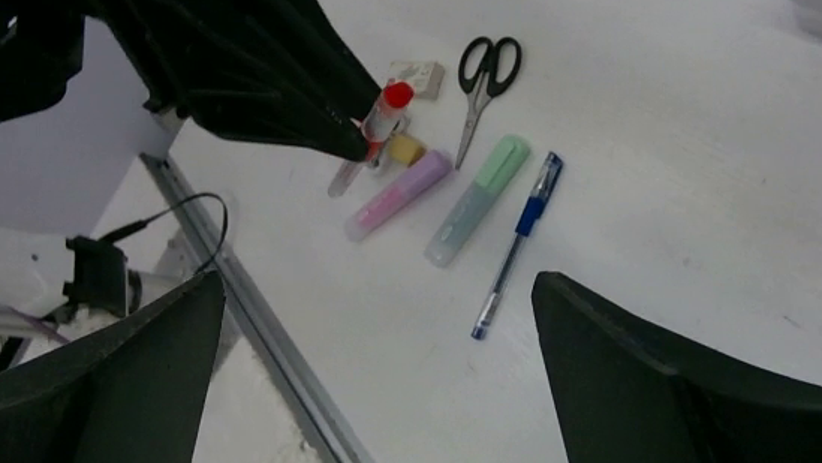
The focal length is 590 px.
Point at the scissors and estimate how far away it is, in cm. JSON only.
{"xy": [482, 86], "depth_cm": 49.6}
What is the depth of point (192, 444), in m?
0.125
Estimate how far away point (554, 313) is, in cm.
13.1
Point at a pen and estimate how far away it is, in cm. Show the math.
Location: (551, 167)
Edges: (476, 340), (557, 156)
Apparent size = √((557 − 476)² + (340 − 156)²) = 201 px
Actual size ≈ 14.8 cm
Depth = focal length × actual size ÷ apparent size = 590 × 14.8 ÷ 201 = 43.4 cm
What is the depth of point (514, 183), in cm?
45.4
